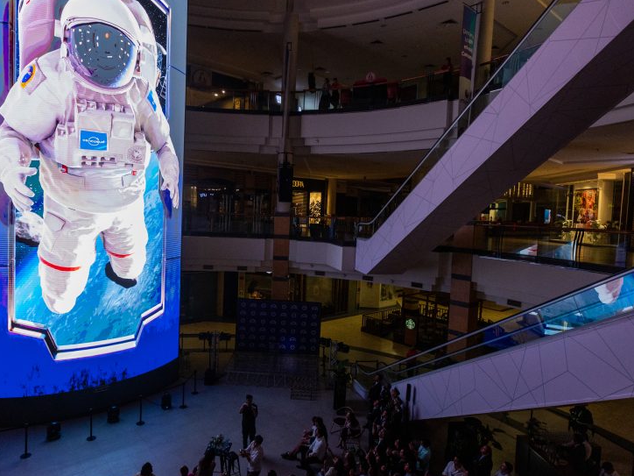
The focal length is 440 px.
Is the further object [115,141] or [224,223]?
[224,223]

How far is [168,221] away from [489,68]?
877cm

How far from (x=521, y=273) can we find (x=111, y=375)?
1013cm

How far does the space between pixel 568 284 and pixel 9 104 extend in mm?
11840

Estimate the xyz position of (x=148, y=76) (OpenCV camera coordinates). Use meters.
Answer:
(-3.95, -3.76, 10.03)

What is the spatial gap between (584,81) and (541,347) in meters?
3.83

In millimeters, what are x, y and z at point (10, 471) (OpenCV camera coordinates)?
(-5570, 4232, 7674)

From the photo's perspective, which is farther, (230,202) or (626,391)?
(230,202)

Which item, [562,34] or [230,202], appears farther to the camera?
[230,202]

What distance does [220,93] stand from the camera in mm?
15548

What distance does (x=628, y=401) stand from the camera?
13.4 metres

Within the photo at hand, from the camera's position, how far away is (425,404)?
370 inches

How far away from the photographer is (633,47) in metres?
5.74

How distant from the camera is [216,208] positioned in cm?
1563

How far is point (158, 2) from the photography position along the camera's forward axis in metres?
10.4

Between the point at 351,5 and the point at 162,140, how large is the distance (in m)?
7.63

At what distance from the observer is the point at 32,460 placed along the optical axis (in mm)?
8060

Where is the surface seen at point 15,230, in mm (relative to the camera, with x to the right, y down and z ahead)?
(-6090, -159, 8499)

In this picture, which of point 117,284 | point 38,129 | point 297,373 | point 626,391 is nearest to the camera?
point 626,391

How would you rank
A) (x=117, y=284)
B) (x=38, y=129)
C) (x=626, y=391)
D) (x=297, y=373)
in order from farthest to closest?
(x=297, y=373) → (x=117, y=284) → (x=38, y=129) → (x=626, y=391)

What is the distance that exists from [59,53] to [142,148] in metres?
2.43

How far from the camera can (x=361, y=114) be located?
45.0ft

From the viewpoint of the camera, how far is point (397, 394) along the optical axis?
9.54 m
